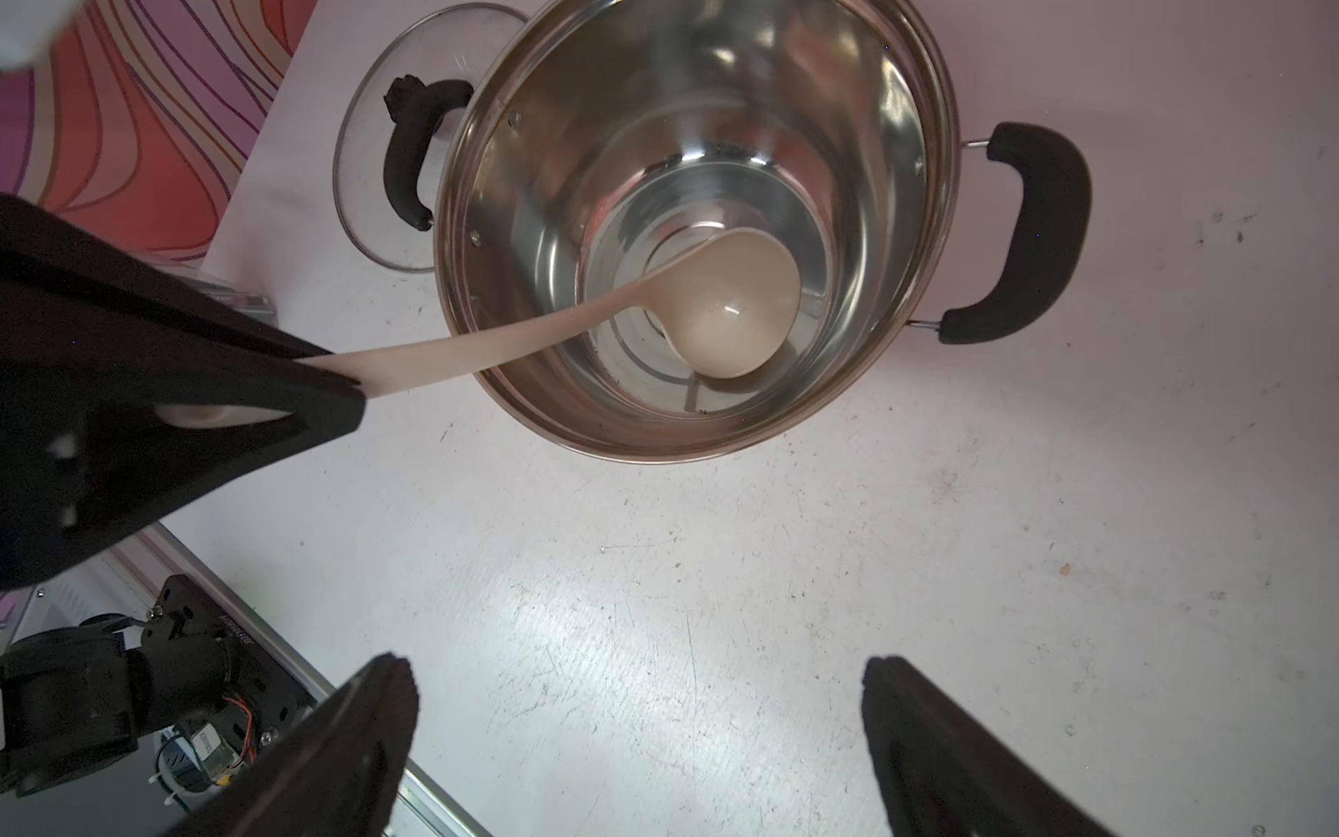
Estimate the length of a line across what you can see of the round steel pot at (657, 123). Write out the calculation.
Real size ≈ 26.0 cm
Edge pixels: (434, 231), (947, 231)
Size in pixels = 947 − 434 = 513 px
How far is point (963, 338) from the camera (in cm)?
19.0
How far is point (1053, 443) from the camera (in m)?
0.271
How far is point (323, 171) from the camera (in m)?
0.477
